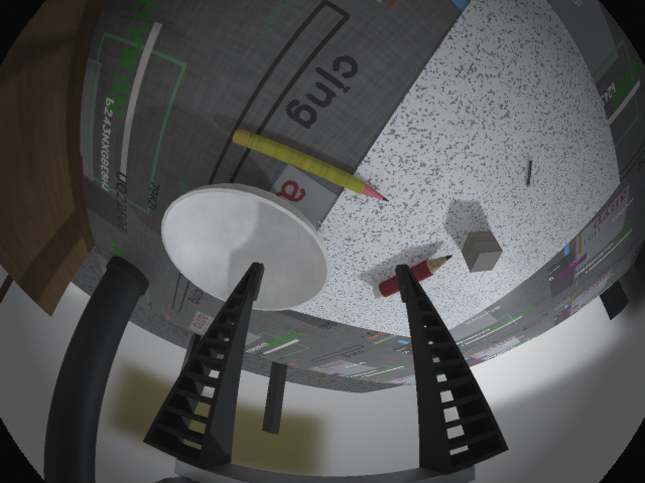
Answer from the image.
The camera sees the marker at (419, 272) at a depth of 22 centimeters.
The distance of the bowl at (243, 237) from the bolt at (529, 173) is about 28 centimeters.
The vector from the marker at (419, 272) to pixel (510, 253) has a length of 13 centimeters.
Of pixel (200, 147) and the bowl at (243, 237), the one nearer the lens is pixel (200, 147).
